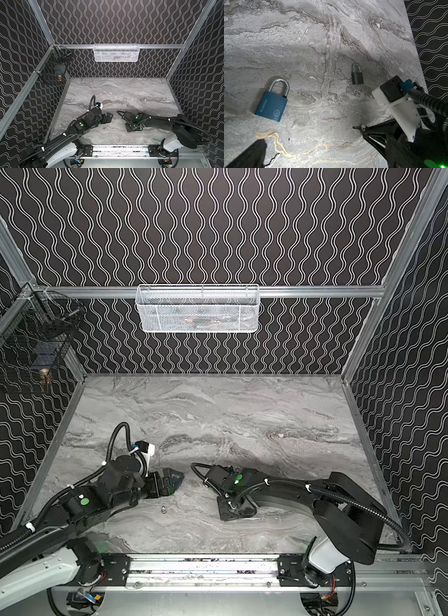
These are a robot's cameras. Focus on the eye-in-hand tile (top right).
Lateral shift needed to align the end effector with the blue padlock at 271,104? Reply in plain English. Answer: Roughly 80 mm to the left for the blue padlock at 271,104.
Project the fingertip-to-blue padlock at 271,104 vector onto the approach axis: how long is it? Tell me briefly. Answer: Approx. 89 mm.
